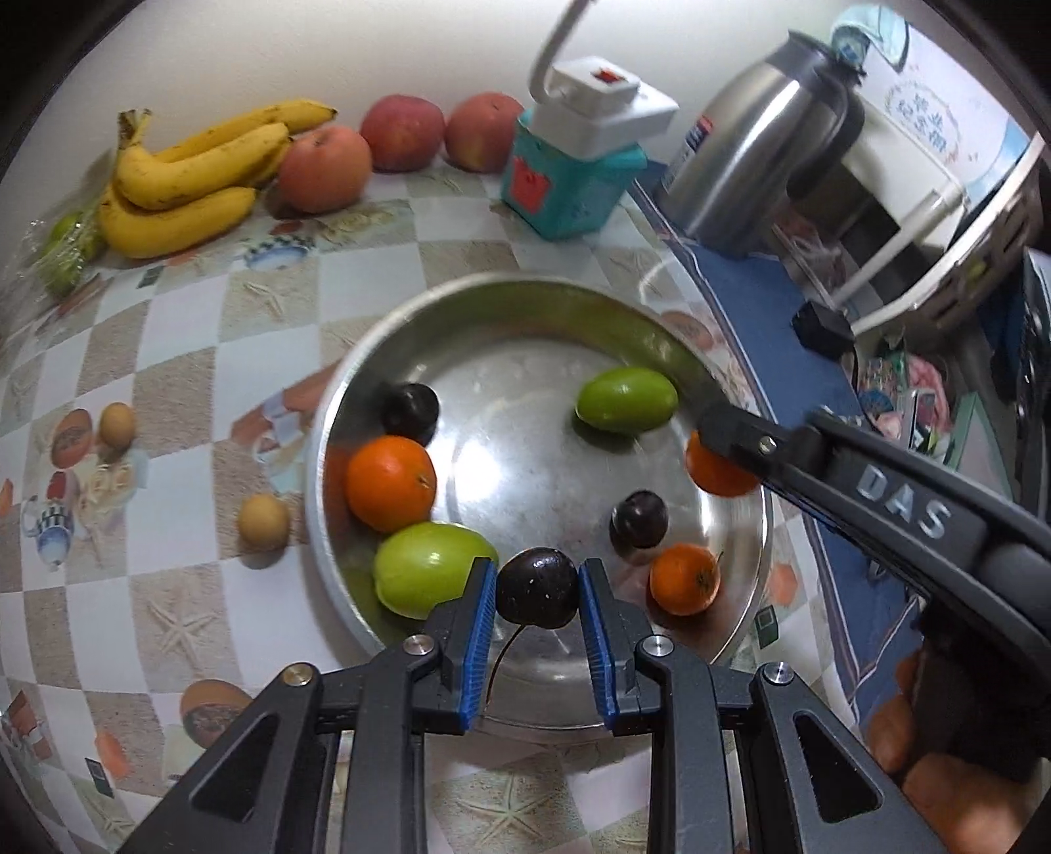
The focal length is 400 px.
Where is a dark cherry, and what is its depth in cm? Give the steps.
Position in the image: (537, 588)
Edge pixels: (537, 547), (537, 627)
Size in the image = 627 - 547 = 80 px
Physical size ≈ 2.4 cm
Distance from the camera = focal length × physical size / size in the image = 400 × 2.4 / 80 = 12.0 cm
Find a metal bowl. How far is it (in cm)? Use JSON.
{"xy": [664, 342], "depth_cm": 22.8}
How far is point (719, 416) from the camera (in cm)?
13.2
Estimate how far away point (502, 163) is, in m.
0.280
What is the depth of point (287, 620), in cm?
14.7
